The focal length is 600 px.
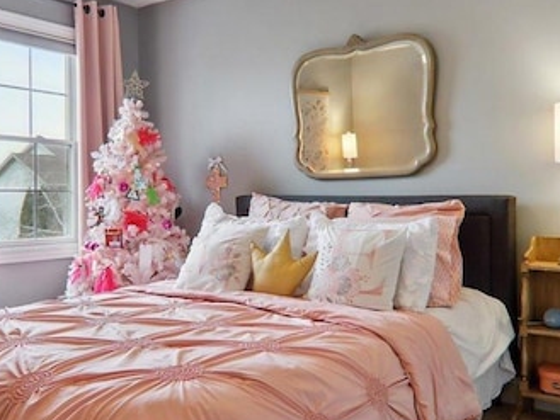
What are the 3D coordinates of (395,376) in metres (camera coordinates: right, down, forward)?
(0.39, 0.57, 2.05)

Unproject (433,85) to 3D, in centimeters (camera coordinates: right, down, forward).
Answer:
(86, -70, 338)

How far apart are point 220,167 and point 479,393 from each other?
2.35m

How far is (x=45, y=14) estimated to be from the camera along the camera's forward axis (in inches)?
166

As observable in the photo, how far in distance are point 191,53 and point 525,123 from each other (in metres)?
2.54

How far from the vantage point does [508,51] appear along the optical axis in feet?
10.4

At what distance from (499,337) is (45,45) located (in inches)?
139

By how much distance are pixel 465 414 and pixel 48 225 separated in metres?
3.23

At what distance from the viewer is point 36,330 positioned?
2.16 meters

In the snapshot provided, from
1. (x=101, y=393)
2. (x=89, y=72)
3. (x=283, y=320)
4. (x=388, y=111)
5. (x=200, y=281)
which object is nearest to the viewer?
(x=101, y=393)

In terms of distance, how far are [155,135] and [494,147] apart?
2.26m

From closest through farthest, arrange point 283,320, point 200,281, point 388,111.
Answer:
point 283,320, point 200,281, point 388,111

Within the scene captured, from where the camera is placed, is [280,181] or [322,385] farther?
[280,181]

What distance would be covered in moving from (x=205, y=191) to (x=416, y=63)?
1903 mm

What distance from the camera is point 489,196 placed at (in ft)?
10.3

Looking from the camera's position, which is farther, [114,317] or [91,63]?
[91,63]

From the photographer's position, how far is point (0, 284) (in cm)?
403

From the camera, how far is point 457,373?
239 centimetres

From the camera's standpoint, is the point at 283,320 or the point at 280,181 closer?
the point at 283,320

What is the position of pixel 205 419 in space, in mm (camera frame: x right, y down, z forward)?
(-178, 498, 1429)

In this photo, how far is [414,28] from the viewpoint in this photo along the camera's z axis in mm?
3482

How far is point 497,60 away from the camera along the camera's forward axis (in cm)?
321

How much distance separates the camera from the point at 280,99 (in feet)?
13.5
